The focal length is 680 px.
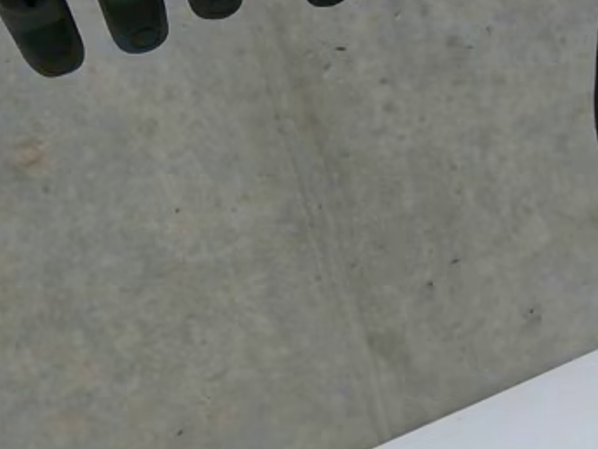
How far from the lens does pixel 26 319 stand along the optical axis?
67.0 centimetres

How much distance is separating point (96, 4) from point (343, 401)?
47.3 cm

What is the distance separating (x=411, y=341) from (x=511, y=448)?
0.529 feet

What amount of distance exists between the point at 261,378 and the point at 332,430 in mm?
102

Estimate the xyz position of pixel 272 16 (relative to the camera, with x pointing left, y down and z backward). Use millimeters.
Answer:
(26, -210, -706)

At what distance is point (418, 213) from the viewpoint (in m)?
0.75

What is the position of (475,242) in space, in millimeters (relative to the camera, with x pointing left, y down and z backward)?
(-202, 21, -768)

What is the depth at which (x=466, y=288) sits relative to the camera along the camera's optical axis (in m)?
0.77

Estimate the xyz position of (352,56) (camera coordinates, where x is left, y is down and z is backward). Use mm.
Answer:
(-57, -176, -726)

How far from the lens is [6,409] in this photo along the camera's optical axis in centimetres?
67.0

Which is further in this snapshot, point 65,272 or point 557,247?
point 557,247

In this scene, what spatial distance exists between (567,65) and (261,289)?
1.438 feet

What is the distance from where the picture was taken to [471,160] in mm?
763

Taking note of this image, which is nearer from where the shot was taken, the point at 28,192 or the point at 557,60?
the point at 28,192

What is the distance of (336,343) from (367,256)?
0.330 ft

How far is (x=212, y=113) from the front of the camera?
2.293 ft

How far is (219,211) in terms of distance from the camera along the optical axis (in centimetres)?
70.5

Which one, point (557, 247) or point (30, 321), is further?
point (557, 247)

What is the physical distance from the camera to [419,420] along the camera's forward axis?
0.76 metres

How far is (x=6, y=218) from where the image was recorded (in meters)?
0.66

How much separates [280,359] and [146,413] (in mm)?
147
